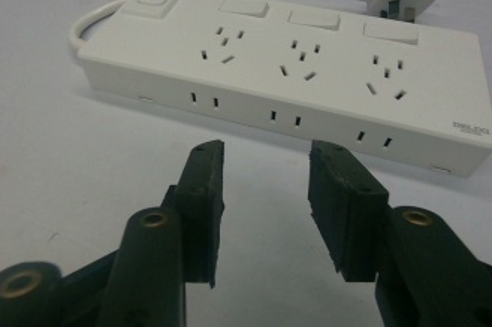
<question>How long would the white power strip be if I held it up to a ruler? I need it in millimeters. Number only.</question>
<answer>211</answer>
